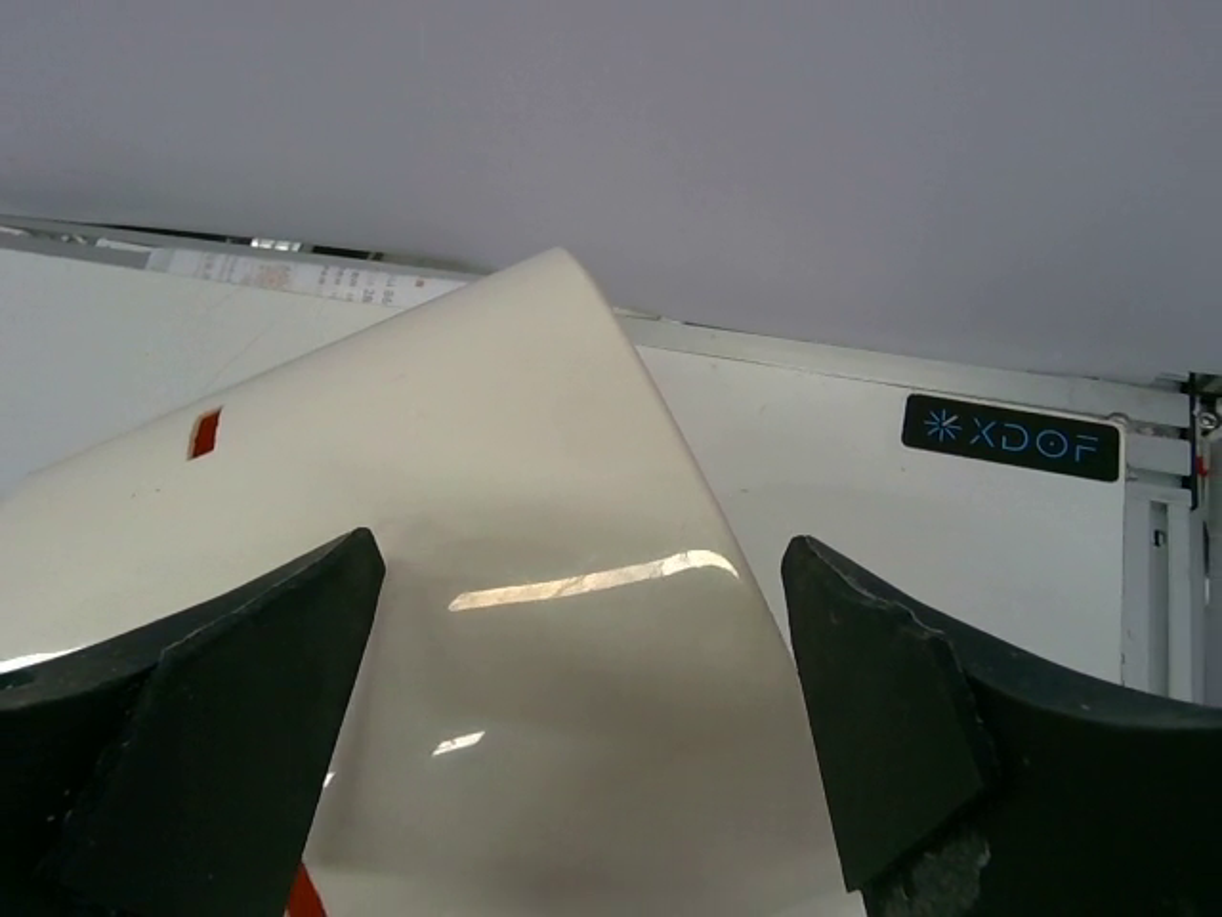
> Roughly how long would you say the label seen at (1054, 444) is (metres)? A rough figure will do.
approx. 0.11 meters
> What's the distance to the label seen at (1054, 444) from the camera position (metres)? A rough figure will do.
approx. 0.41 meters
